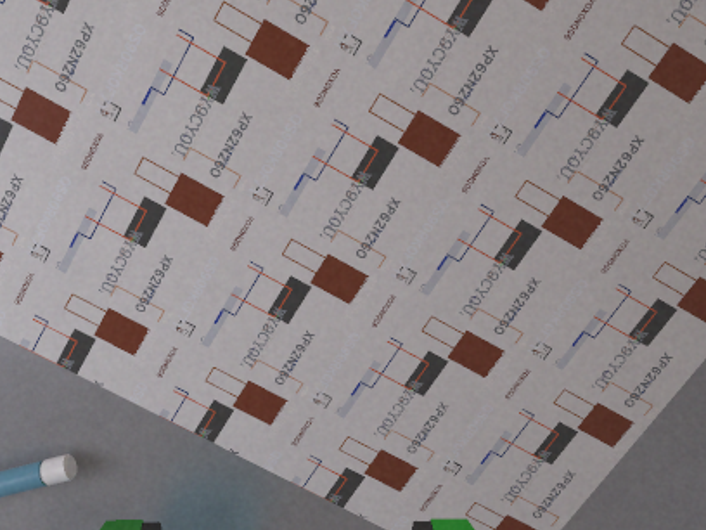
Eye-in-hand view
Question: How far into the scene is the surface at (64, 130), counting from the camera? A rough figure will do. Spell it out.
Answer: twenty-three centimetres

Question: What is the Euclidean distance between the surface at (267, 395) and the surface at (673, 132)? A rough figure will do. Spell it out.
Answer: sixteen centimetres

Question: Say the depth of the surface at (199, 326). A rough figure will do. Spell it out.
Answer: twenty-six centimetres

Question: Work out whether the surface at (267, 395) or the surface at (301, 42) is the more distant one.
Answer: the surface at (267, 395)

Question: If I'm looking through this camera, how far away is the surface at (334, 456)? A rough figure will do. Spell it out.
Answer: twenty-eight centimetres

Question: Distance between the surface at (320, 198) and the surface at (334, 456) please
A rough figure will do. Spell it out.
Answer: ten centimetres

